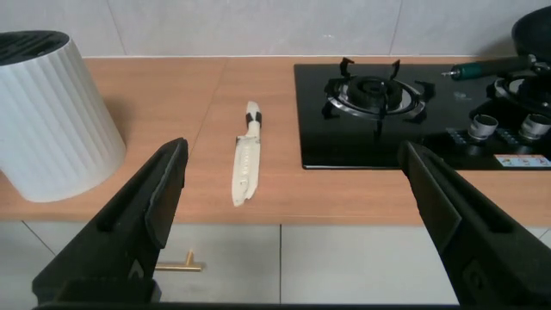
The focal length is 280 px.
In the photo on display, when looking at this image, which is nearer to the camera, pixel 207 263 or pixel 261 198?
pixel 261 198

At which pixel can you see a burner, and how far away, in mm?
[374, 94], 586 mm

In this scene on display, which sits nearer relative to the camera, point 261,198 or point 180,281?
point 261,198

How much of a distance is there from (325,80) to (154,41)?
1.736 ft

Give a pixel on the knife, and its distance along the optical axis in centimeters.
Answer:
(245,164), 42.7 centimeters

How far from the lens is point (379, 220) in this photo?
0.382m

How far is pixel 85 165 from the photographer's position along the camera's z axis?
1.335 feet

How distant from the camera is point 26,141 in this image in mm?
344

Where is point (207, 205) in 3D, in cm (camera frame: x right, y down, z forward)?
(-9.0, 7.1, 38.6)

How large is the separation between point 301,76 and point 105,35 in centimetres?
60.3

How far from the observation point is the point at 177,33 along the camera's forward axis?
0.813 m

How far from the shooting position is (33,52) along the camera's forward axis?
336mm

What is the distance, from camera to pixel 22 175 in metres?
0.366

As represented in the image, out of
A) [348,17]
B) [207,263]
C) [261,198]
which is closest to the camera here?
[261,198]

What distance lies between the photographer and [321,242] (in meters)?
0.457

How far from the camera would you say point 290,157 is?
18.04 inches

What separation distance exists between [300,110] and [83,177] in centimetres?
37.5

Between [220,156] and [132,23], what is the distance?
59.6cm

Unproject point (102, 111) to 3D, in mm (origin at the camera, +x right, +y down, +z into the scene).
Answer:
(-260, -64, 429)
